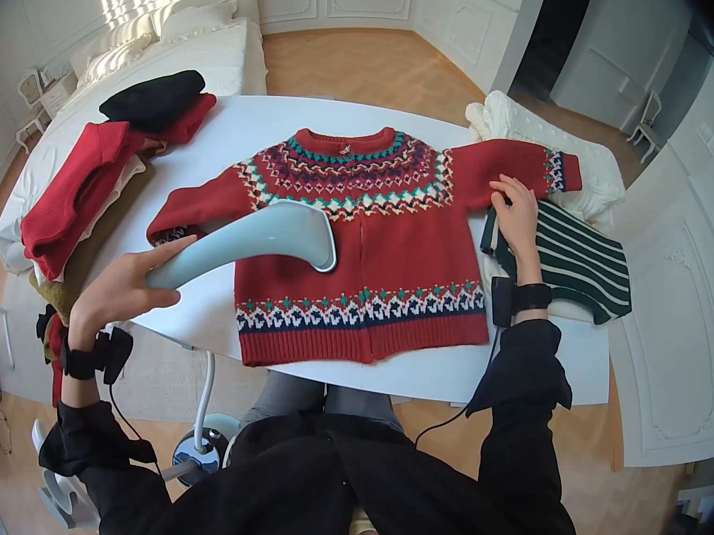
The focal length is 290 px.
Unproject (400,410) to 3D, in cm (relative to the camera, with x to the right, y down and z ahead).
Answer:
(17.7, 55.1, 101.8)

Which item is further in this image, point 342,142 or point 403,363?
point 342,142

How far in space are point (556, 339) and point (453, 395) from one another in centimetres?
16.9

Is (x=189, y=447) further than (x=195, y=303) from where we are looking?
Yes

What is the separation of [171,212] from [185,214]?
0.099 ft

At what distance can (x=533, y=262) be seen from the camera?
36.2 centimetres

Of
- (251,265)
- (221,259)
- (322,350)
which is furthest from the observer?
(251,265)

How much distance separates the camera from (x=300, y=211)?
1.267ft

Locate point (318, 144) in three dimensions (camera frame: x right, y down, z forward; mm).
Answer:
(-68, -222, 487)

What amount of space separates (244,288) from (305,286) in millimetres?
87

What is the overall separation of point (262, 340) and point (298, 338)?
47 millimetres

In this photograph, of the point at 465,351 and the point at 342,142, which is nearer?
the point at 465,351

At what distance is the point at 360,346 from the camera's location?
0.361 metres

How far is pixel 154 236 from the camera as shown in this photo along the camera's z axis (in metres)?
0.372

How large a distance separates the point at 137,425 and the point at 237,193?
1.172 meters

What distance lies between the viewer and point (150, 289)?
0.237m

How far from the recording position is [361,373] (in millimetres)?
354

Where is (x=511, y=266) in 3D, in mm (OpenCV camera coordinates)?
(236, -2, 398)

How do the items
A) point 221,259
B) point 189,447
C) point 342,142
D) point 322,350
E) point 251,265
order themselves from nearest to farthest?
point 221,259 → point 322,350 → point 251,265 → point 342,142 → point 189,447

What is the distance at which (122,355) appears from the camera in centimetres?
22.8

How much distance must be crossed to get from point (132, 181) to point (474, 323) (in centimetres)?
66.5

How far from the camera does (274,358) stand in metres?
0.346

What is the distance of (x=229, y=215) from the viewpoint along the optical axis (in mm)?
404
